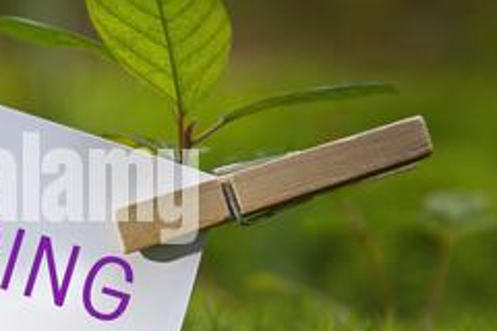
1. Can you measure the small green sprout at (166, 40) to the green leaf at (297, 102) (inches)? Tell me briefly.
About 1.3 inches, straight-line.
2. how far is it the wooden clothespin at (274, 183) to the spot at pixel (123, 232)
Report lengths in inches. Tell me briefly.
Around 1.4 inches.
3. How far is the small green sprout at (166, 40) from where the picture was taken (inches)? Tell me briefly.
Its depth is about 14.9 inches.
4. How far away does the wooden clothespin at (274, 183) sit from the point where this was shot (inches)? Tell me briefly.
Approximately 14.5 inches.
5. Say how far the spot at pixel (23, 263) is from the spot at pixel (174, 226). Report lengths in inches. Tell me briefly.
About 1.5 inches, straight-line.
6. Camera distance of the green leaf at (297, 102) (inches)? Tell me briefly.
About 14.7 inches from the camera.
7. What's the camera's distance to the spot at pixel (174, 226) (inches)? Tell me briefly.
About 14.7 inches.
8. Guess how far the spot at pixel (123, 232) is from the lens. Report lengths in inches. Tell me briefly.
Around 14.8 inches.
